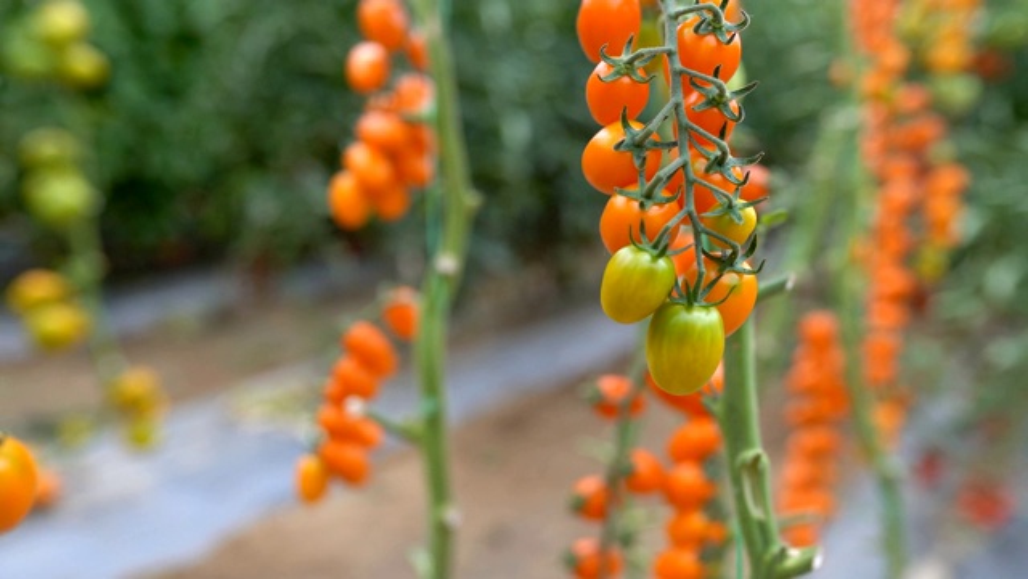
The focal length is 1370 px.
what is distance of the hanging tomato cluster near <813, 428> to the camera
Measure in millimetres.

Close to 1091 mm.

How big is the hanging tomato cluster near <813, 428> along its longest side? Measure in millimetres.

184 mm end to end.

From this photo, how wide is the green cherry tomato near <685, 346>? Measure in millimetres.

Roughly 29 mm.

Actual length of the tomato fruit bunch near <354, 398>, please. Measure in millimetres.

I make the tomato fruit bunch near <354, 398> about 145 mm.

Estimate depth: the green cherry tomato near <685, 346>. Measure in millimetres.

Maybe 515 mm.

